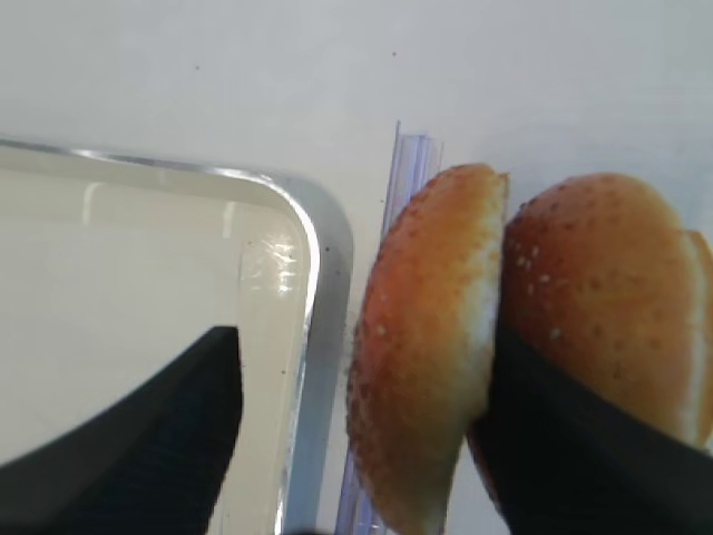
Which is closer: point (398, 321), point (19, 98)? Format: JSON
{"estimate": "point (398, 321)"}
What's the depth to point (231, 205) (centimeters)? Format: JSON
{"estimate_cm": 20.7}
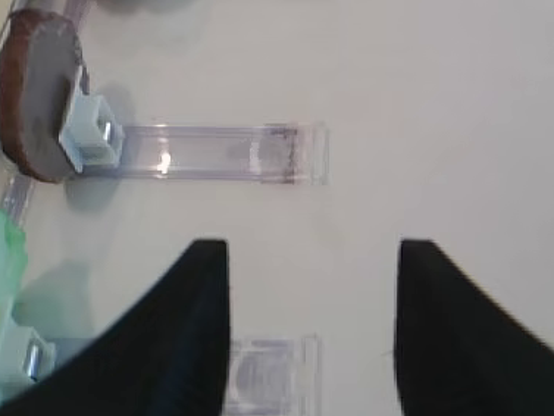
Which is closer: point (382, 78), point (225, 287)? Format: JSON
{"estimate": "point (225, 287)"}
What's the depth to point (468, 213) (centimeters)? Format: JSON
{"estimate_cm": 38.8}
